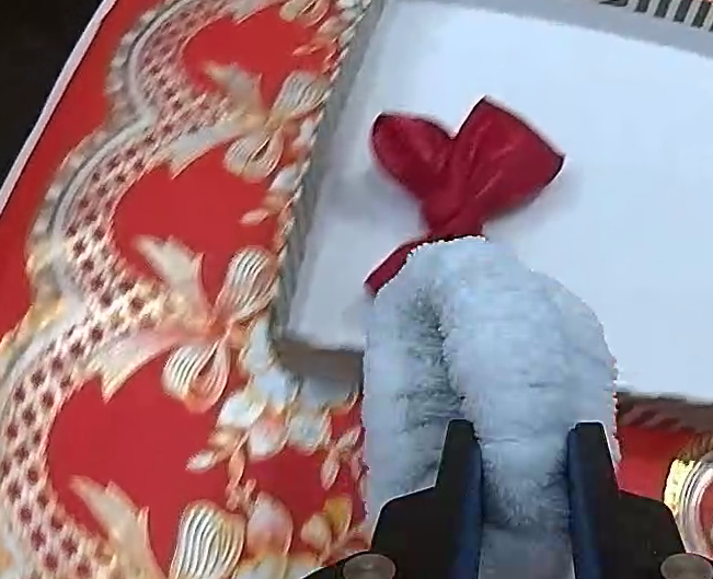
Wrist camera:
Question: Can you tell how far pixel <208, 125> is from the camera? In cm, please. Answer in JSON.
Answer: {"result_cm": 30.9}

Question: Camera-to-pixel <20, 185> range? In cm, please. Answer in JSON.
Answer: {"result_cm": 30.1}

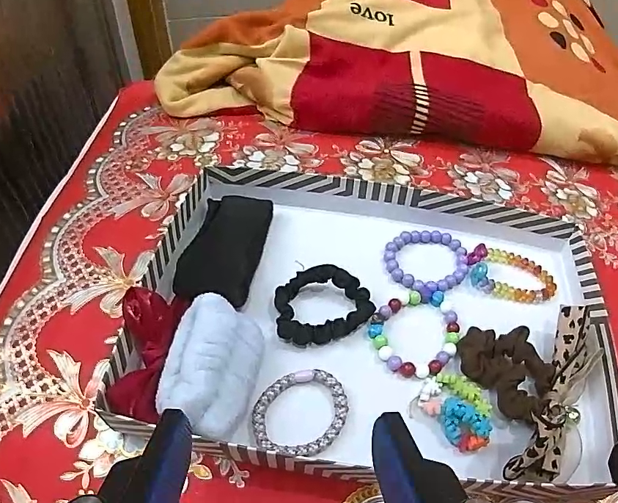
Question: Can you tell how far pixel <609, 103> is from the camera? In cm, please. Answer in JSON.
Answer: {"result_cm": 48.1}

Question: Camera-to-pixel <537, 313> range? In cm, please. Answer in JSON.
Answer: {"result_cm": 32.3}

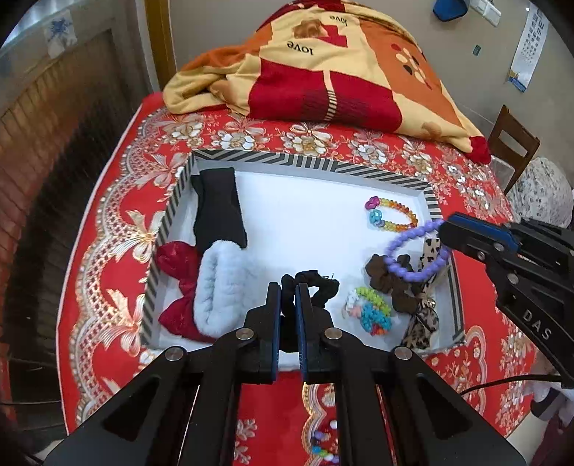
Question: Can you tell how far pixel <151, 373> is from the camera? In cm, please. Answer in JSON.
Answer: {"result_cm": 5.3}

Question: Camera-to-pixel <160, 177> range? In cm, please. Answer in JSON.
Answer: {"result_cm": 26.9}

